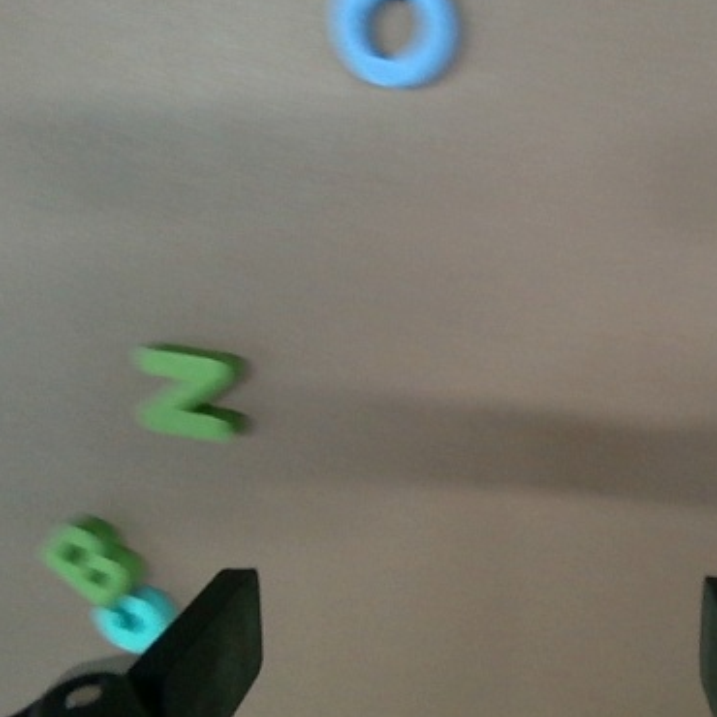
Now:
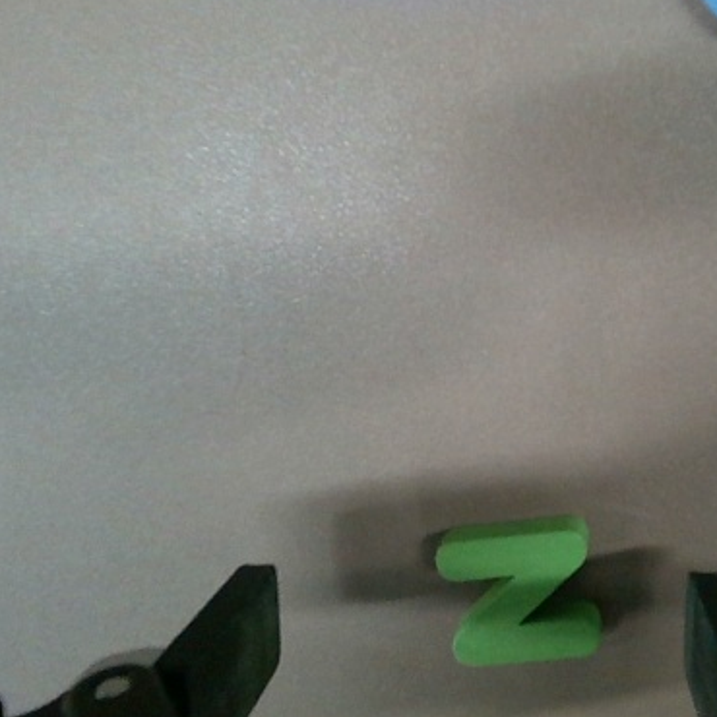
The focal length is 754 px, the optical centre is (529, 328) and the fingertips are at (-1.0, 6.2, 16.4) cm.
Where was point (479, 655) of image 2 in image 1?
[152, 424]
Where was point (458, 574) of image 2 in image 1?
[144, 369]
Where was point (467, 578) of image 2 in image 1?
[151, 373]
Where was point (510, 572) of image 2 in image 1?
[182, 377]
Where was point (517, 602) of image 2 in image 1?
[181, 396]
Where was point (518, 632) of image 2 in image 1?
[181, 416]
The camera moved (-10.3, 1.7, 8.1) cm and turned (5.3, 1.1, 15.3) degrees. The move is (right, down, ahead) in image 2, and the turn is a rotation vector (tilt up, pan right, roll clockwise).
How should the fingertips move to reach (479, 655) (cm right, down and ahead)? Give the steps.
Same point in image 1: (152, 424)
Lens distortion: small
Without the rotation = (152, 424) rotated by (-5.3, -1.1, -15.3) degrees = (175, 598)
Parallax in x = 175 - 479 = -304 px
Pixels from centre = 175 - 529 = -354 px
Depth = (focal length * move right - pixels from centre * move ahead) / parallax = (754 * (-10.3) - (-354) * 8.1) / (-304) = (-7766.2 - (-2867.4)) / (-304) = -4898.8 / (-304) = 16.1 cm
Right of the camera = (x - centre x) * depth / focal length = (479 - 529) * 16.1 / 754 = -1.1 cm
Down from the camera = (y - centre y) * depth / focal length = (655 - 328) * 16.1 / 754 = 7.0 cm
Offset = (right, down, depth) - fingertips = (-1.1, 7.0, 16.1) - (-1.0, 6.2, 16.4) = (-0.1, 0.8, -0.3) cm
Would closing now pinch that exact spot? yes
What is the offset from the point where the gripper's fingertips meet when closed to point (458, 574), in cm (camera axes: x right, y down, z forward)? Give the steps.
Same point in image 1: (144, 369)
Lens distortion: small
Without the rotation = (144, 369) rotated by (-5.3, -1.1, -15.3) degrees = (154, 545)
Parallax in x = 154 - 458 = -304 px
Pixels from centre = 154 - 529 = -375 px
Depth = (focal length * move right - pixels from centre * move ahead) / parallax = (754 * (-10.3) - (-375) * 8.1) / (-304) = (-7766.2 - (-3037.5)) / (-304) = -4728.7 / (-304) = 15.6 cm
Right of the camera = (x - centre x) * depth / focal length = (458 - 529) * 15.6 / 754 = -1.5 cm
Down from the camera = (y - centre y) * depth / focal length = (574 - 328) * 15.6 / 754 = 5.1 cm
Offset = (right, down, depth) - fingertips = (-1.5, 5.1, 15.6) - (-1.0, 6.2, 16.4) = (-0.5, -1.1, -0.8) cm
Would closing now pinch that exact spot? maybe
